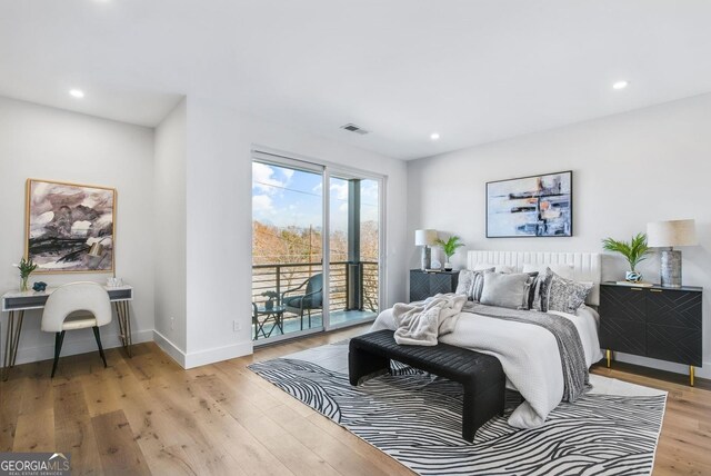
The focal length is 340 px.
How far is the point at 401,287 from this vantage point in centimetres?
570

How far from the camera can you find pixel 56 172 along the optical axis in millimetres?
3670

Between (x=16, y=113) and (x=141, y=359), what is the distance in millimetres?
2762

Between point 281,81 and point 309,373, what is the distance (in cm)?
266

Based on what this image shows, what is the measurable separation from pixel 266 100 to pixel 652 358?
14.9ft

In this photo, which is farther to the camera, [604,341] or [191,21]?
[604,341]

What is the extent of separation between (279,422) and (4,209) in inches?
136

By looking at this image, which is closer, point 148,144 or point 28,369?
point 28,369

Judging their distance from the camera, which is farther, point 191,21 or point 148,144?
point 148,144

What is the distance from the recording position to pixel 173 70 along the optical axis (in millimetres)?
2869

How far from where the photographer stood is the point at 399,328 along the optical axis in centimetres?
292

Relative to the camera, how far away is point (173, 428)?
2.28 metres

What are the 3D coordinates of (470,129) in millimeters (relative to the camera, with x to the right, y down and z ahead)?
(1421, -1338, 4258)

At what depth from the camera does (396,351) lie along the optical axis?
2.62 metres

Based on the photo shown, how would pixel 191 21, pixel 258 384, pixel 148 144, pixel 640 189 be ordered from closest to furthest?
pixel 191 21, pixel 258 384, pixel 640 189, pixel 148 144

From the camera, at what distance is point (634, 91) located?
3.19 m

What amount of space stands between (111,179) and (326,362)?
10.6 ft

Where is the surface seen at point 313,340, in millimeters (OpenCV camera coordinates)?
(-521, 1285, 4309)

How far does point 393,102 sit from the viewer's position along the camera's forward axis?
3.50 metres

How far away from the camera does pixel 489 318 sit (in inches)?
117

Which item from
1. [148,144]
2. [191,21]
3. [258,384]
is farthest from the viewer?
[148,144]

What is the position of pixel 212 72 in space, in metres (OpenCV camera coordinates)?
(-1.20, -1.39, 2.90)

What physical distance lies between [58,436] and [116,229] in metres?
2.48
